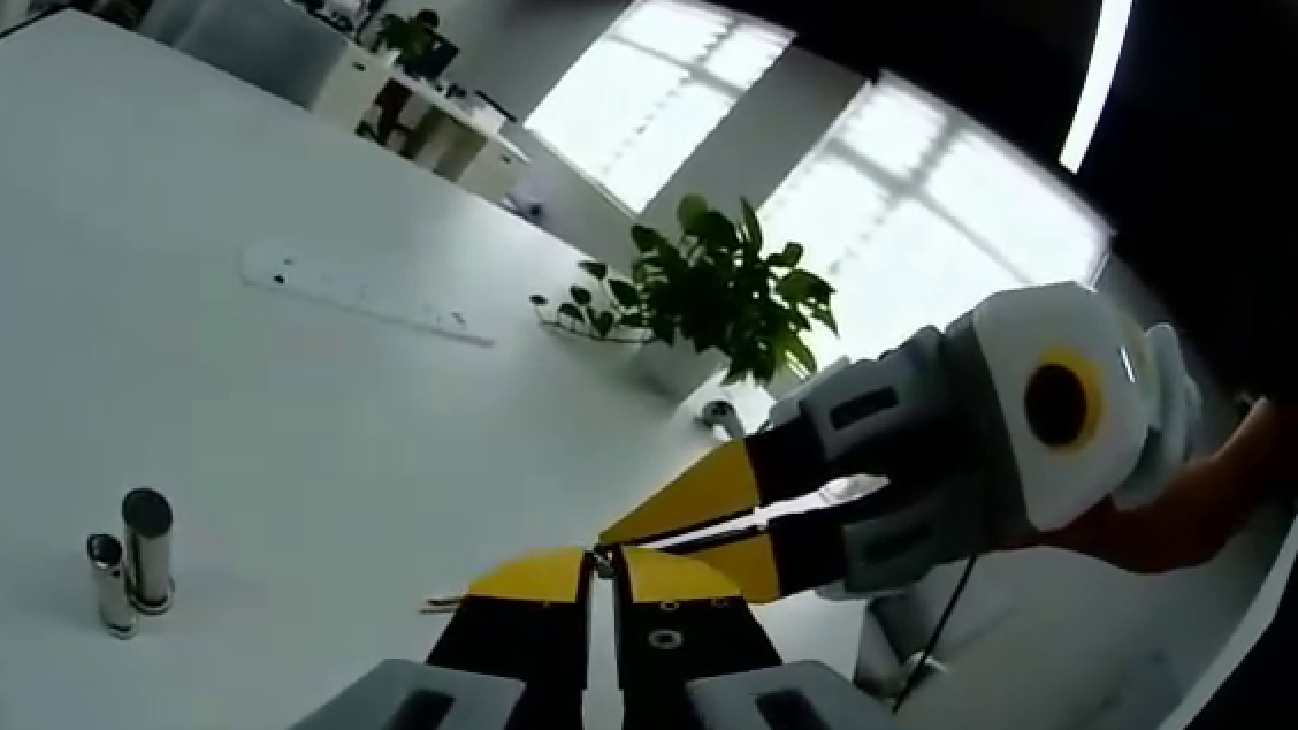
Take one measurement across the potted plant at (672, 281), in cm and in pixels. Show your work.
True span ≈ 32.1 cm
Endpoints: (634, 226), (741, 379)
Apparent span = √((741 - 634)² + (379 - 226)²) = 187 px
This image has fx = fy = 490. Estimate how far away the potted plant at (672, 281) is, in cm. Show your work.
Distance from the camera = focal length · true span / apparent span = 490 · 32.1 / 187 = 84.1 cm
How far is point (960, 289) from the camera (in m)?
1.964
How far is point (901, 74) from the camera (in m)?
2.251
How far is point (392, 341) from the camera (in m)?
0.403
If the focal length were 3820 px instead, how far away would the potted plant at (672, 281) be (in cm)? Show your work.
Distance from the camera = focal length · true span / apparent span = 3820 · 32.1 / 187 = 655.7 cm
